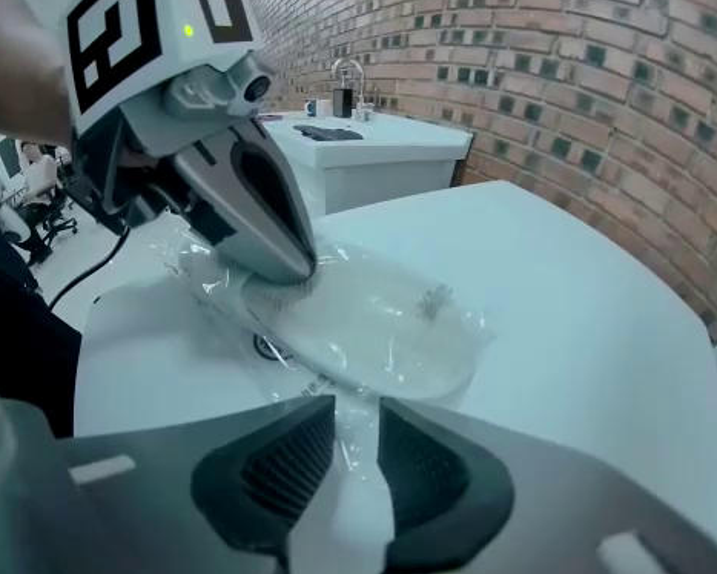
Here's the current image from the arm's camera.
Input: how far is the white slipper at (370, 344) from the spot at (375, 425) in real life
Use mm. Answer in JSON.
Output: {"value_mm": 49}
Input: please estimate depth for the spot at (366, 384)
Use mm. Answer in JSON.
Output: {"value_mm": 130}
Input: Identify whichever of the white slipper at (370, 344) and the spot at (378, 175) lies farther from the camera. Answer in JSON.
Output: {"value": "spot at (378, 175)"}
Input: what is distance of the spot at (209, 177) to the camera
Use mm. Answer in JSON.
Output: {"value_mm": 91}
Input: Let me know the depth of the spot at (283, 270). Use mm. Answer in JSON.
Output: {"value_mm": 141}
